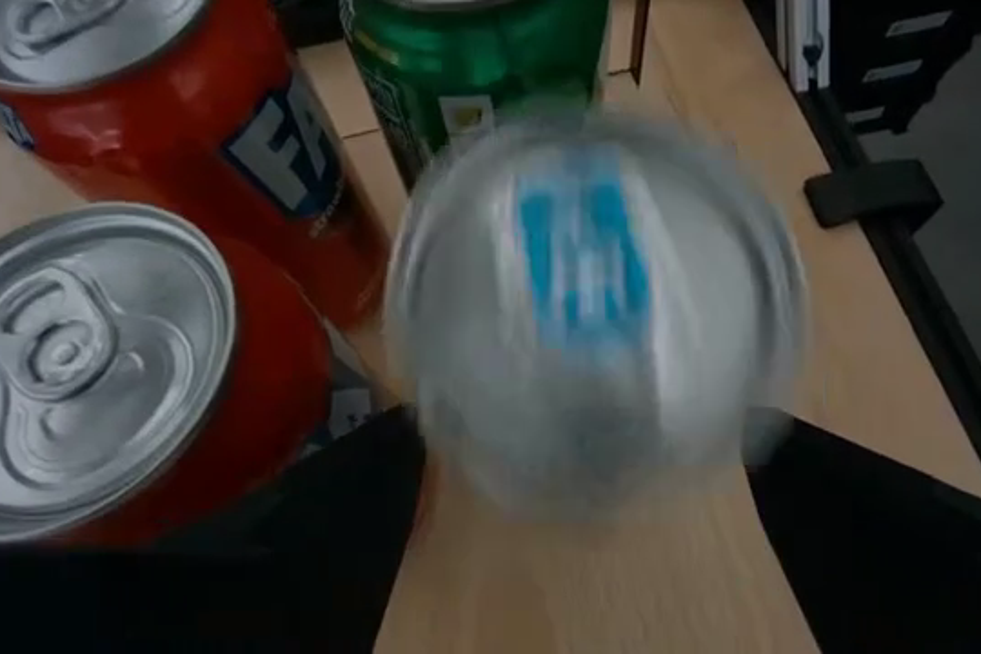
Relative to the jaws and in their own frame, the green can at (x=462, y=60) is 25 millimetres to the left, 67 millimetres up and 35 millimetres forward.
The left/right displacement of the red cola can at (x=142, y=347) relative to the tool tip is 65 millimetres to the left.
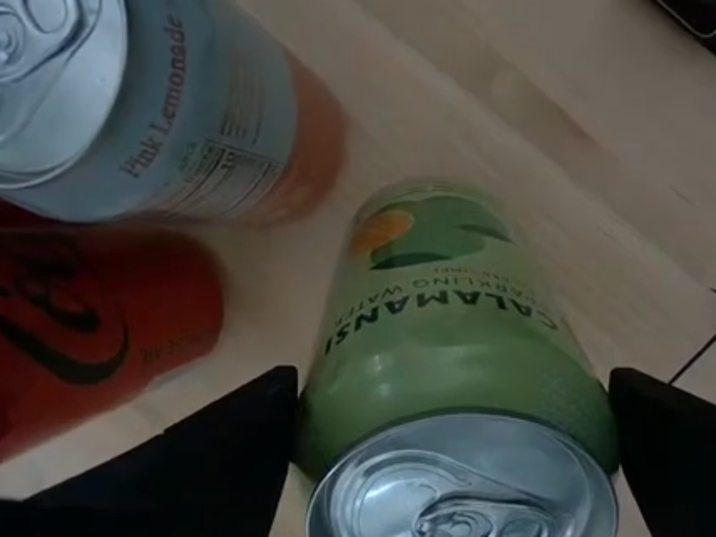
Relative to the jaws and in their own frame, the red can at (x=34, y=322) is 102 millimetres to the left, 5 millimetres up and 26 millimetres forward.
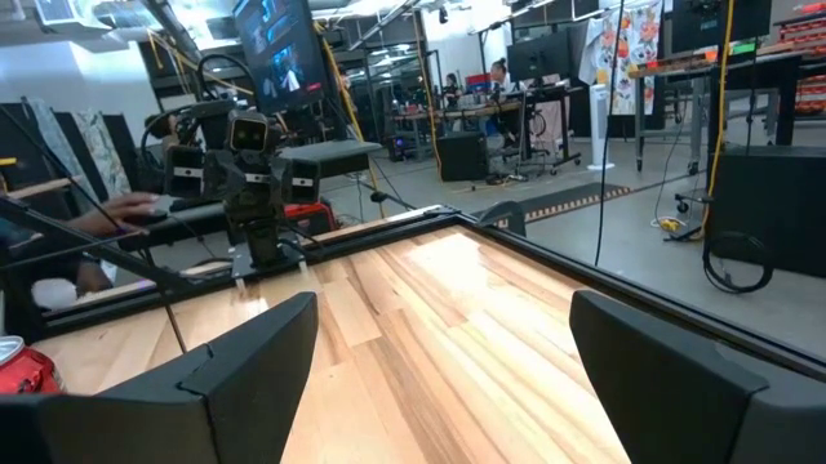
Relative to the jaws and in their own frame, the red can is 198 millimetres to the left, 81 millimetres down and 70 millimetres forward.
